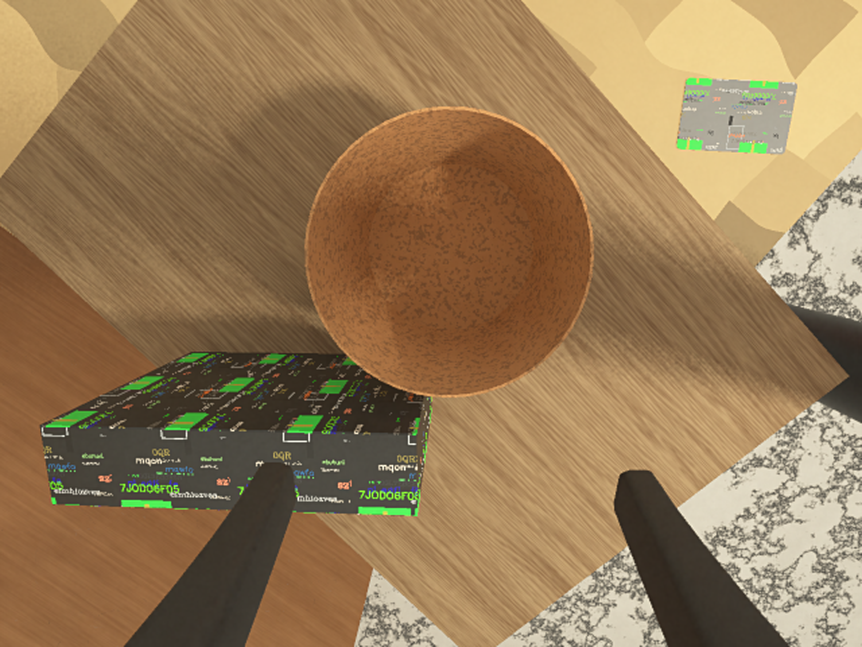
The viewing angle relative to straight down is 12°.
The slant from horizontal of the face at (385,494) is 0°.
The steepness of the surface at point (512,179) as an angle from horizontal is 79°.
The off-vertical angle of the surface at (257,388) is 0°.
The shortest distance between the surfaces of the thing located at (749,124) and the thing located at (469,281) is 5.1 inches.
